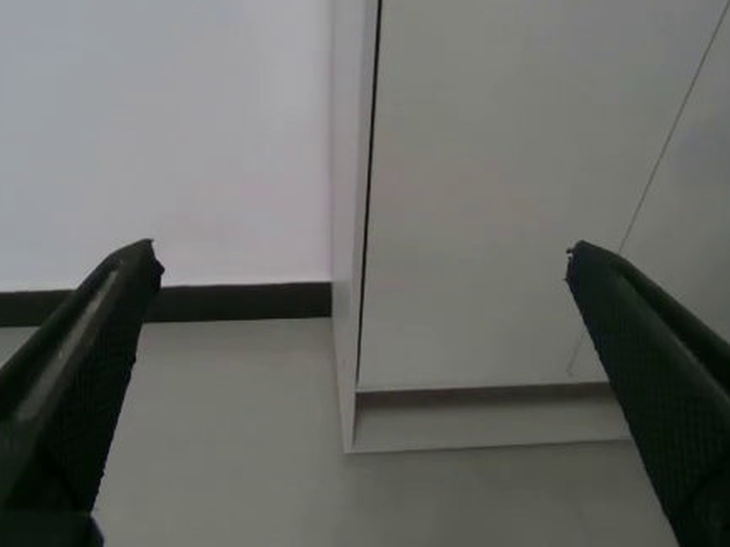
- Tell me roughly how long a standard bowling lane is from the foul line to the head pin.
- A standard bowling lane is about 18.3 metres (60 feet) from the foul line to the head pin.
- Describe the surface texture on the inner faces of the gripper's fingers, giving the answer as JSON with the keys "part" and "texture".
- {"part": "inner faces of the gripper fingers", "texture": "fine, bumpy grid-like texture"}
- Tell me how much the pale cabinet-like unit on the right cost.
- I can't tell from the photo what it cost.
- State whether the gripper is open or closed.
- It is open.
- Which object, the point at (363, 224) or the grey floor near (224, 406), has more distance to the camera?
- the grey floor near (224, 406)
